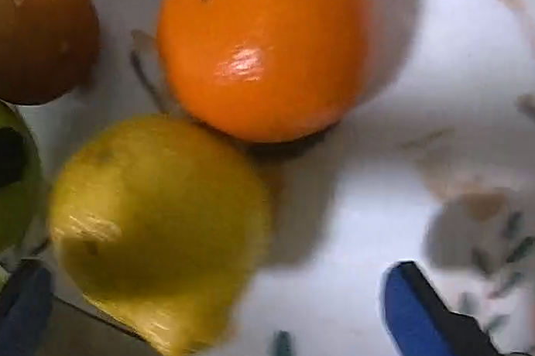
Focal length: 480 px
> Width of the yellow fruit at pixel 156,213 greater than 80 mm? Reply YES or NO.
NO.
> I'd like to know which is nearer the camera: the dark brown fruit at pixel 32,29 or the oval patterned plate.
The oval patterned plate.
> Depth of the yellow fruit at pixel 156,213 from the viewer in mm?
111 mm.
